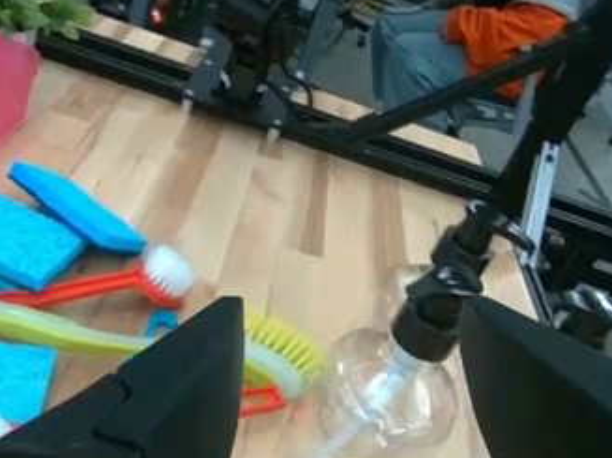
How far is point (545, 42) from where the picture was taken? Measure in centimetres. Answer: 68.0
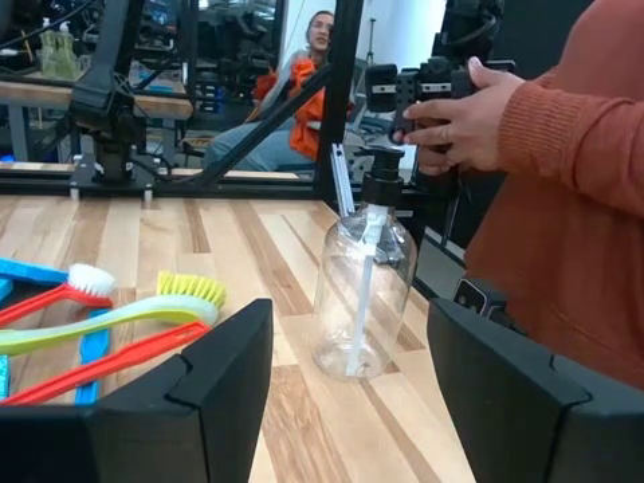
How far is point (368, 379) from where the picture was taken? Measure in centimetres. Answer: 37.0
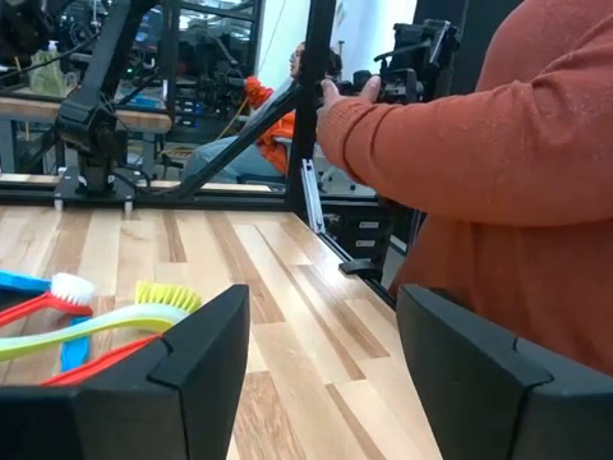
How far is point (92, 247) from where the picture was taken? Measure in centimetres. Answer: 54.2
